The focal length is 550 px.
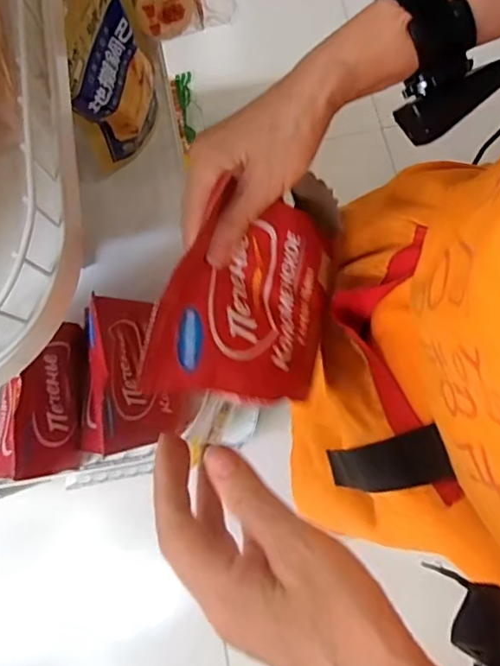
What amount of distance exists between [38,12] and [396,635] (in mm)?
395

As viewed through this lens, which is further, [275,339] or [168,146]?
[168,146]

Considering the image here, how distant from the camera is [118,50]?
53.9 centimetres

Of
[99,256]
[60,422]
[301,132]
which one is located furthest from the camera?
[99,256]

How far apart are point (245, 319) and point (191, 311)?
0.125 ft

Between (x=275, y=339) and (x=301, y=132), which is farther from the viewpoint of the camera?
(x=275, y=339)

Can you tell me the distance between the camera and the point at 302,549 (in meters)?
0.262

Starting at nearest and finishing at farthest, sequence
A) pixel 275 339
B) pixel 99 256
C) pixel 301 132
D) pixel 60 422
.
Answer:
pixel 301 132, pixel 275 339, pixel 60 422, pixel 99 256

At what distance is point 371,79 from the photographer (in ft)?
0.996

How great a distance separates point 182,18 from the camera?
0.625 meters

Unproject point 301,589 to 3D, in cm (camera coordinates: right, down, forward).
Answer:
(2.0, 9.9, 25.6)

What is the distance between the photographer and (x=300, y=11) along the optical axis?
1.475 metres

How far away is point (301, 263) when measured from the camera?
380mm

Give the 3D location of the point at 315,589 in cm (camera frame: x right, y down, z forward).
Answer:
(2.6, 9.9, 25.5)

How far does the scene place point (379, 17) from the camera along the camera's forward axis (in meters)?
0.284

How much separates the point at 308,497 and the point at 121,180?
444 millimetres

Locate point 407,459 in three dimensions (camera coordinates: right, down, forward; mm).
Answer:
(100, 73, 382)

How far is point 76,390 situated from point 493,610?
1.232 feet

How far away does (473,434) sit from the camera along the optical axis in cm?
28.3

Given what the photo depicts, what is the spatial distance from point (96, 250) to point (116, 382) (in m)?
0.252

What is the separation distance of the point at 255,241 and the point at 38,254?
0.445 ft

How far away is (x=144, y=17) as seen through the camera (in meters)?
0.613

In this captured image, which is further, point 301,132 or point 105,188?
point 105,188
